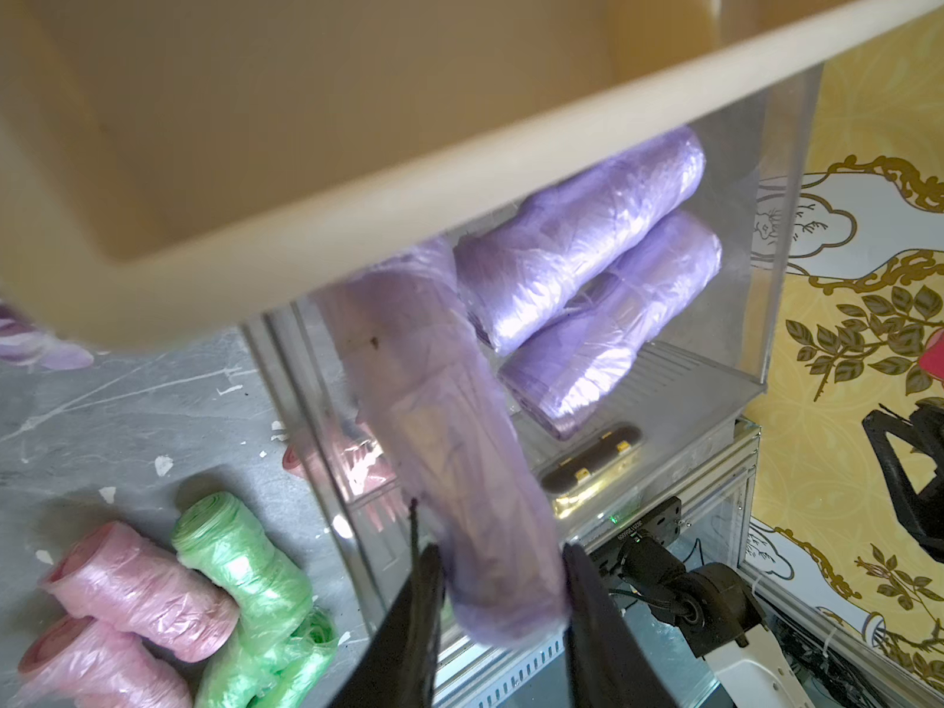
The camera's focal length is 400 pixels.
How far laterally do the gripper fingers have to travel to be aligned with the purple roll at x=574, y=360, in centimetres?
right 2.9 centimetres
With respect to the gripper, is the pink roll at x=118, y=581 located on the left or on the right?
left
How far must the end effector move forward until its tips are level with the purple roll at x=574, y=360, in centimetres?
6.8 centimetres
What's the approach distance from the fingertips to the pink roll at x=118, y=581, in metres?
0.080 metres
